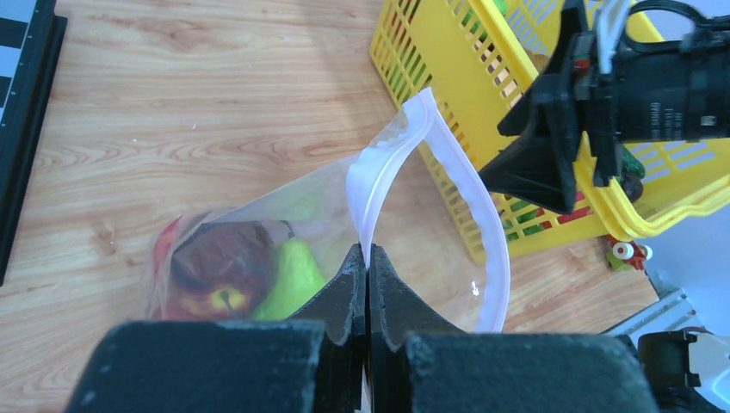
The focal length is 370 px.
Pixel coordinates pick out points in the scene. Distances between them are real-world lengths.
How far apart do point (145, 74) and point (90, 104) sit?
71 millimetres

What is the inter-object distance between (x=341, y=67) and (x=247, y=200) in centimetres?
27.0

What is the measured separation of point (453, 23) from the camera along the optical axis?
0.412 meters

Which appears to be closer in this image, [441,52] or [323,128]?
[441,52]

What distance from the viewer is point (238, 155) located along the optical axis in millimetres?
450

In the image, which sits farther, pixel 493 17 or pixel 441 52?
pixel 441 52

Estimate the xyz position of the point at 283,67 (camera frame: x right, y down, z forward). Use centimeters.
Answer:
(-12.6, -20.3, 52.8)

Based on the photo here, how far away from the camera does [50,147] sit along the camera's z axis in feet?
1.227

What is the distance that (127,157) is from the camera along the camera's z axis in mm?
399

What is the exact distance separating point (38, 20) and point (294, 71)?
0.918ft

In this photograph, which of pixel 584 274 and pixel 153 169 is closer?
pixel 153 169

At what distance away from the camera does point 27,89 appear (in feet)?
1.162

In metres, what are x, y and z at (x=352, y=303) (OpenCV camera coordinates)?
(-0.005, 0.022, 0.090)

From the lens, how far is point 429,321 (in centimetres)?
7.8

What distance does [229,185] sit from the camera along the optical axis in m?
0.431

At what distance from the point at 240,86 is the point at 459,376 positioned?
523mm

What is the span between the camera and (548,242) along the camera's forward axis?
395 millimetres

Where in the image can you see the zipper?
(359,203)
